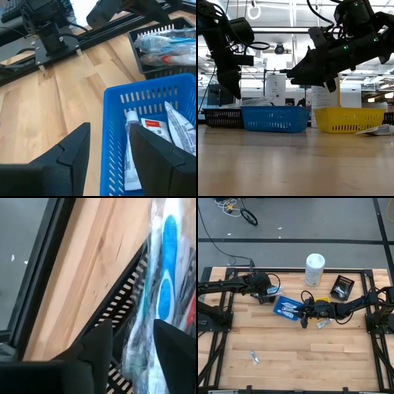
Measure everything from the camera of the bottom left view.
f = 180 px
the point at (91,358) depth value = 0.06 m
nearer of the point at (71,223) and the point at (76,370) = the point at (76,370)
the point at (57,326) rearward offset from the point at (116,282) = 0.10 m
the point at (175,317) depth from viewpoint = 0.12 m
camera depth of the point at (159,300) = 0.13 m
